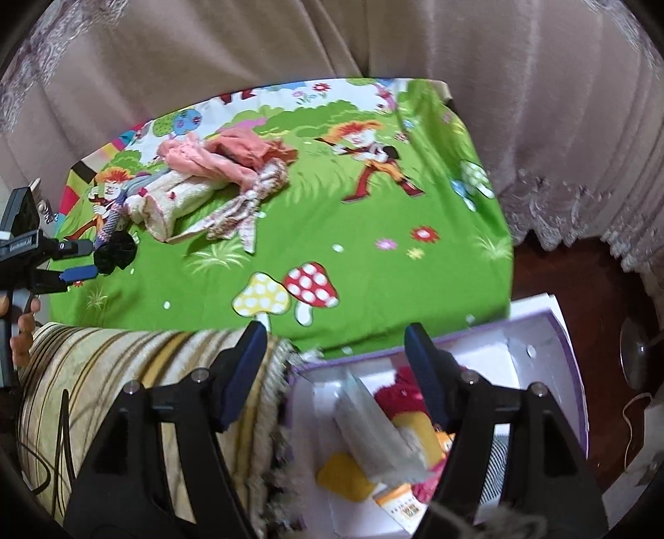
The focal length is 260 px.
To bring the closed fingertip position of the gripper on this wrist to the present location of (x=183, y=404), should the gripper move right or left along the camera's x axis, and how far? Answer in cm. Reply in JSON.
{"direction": "left", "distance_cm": 4.8}

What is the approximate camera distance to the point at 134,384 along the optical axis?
0.198 feet

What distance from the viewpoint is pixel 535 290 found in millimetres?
857

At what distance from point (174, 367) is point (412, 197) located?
0.343 metres

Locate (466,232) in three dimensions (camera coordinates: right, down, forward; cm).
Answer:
(16.4, -3.2, 29.1)

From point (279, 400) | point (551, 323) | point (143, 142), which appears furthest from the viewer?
point (143, 142)

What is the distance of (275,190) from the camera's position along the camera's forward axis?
0.354 m

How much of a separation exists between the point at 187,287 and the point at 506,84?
77.4 cm

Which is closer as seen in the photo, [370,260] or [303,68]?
[370,260]

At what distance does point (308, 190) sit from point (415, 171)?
0.173 m

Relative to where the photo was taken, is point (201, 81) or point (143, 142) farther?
point (143, 142)

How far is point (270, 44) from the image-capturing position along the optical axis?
0.444 m

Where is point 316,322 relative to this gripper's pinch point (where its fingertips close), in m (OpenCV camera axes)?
(-0.020, 0.027, 0.118)

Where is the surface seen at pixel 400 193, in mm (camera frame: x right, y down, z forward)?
(92, -91, 347)

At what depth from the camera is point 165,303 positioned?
0.882 feet

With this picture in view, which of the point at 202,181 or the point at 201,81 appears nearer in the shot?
the point at 202,181

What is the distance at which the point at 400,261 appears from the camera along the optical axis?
28.1 cm

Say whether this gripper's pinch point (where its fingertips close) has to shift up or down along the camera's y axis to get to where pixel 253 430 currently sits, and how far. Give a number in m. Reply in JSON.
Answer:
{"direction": "down", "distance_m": 0.086}

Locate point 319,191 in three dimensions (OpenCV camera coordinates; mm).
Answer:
(-23, -95, 360)

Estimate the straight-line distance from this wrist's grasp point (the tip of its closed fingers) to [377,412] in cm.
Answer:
13.9

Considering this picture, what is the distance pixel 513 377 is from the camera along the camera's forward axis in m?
0.273

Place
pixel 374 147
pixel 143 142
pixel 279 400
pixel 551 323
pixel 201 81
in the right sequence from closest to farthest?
pixel 279 400, pixel 551 323, pixel 374 147, pixel 201 81, pixel 143 142

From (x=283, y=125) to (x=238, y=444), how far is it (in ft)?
1.918

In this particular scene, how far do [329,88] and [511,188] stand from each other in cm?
67.7

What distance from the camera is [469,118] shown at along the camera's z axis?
0.532 m

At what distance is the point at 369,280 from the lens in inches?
10.65

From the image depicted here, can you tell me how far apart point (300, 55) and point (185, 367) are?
680 millimetres
